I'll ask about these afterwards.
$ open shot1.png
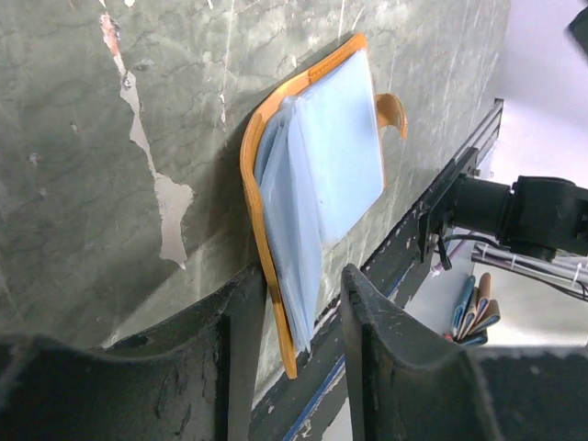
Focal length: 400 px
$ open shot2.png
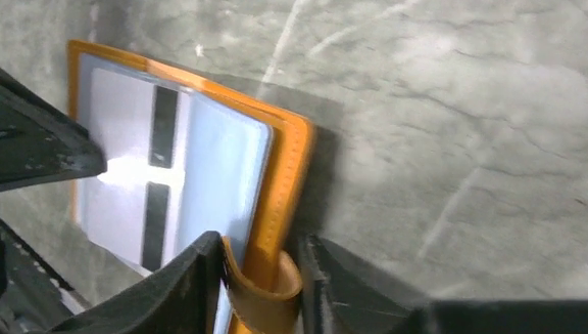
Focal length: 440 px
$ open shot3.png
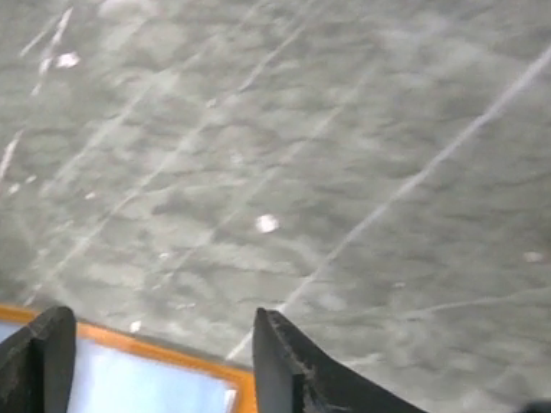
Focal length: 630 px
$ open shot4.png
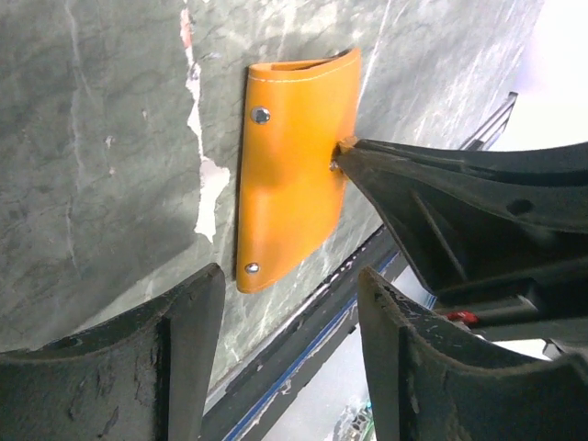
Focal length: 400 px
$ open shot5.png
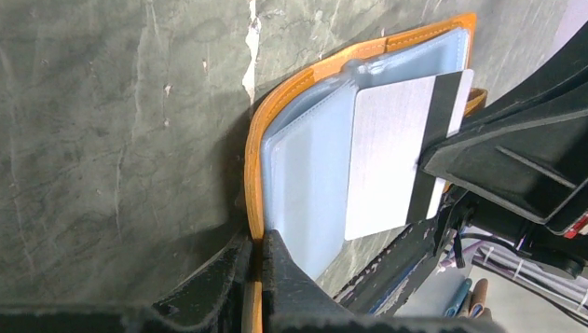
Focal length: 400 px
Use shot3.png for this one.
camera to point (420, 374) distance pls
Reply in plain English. 9.5 inches from the camera.
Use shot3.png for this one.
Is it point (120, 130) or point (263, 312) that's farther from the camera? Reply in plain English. Point (120, 130) is deeper.
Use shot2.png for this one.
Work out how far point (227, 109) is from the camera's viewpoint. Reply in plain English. I'd estimate 6.1 inches.
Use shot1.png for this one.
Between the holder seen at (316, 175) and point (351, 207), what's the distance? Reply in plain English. Estimated: 1.7 inches.
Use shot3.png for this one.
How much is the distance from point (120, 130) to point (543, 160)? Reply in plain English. Roughly 6.5 inches in a straight line.
